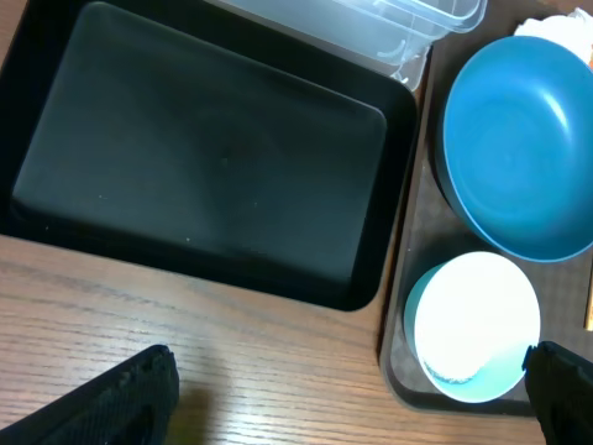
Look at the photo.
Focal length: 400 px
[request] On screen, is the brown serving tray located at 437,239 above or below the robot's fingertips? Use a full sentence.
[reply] The brown serving tray located at 437,239 appears above the robot's fingertips in the frame.
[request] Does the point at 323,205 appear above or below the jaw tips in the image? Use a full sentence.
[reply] The point at 323,205 appears above the jaw tips in the image.
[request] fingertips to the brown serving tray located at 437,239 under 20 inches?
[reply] Yes.
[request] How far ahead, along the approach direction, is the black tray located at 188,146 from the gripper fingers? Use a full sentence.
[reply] Counting only the direction the gripper points, the black tray located at 188,146 is ahead of the jaw tips by 0.227 metres.
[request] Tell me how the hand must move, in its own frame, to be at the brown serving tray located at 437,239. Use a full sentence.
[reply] In the end effector's own frame, reaching the brown serving tray located at 437,239 takes a move of 0.081 metres right, 0.102 metres down and 0.252 metres forward.
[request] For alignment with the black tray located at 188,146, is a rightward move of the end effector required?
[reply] No.
